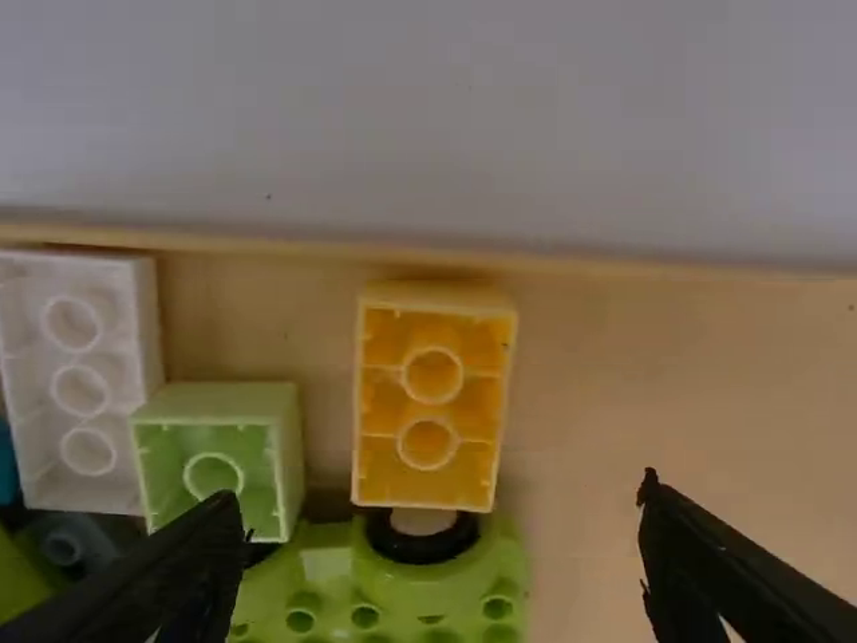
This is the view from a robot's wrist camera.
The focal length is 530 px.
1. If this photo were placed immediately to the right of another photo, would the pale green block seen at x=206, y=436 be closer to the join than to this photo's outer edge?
yes
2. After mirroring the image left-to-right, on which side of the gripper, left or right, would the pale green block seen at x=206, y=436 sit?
right
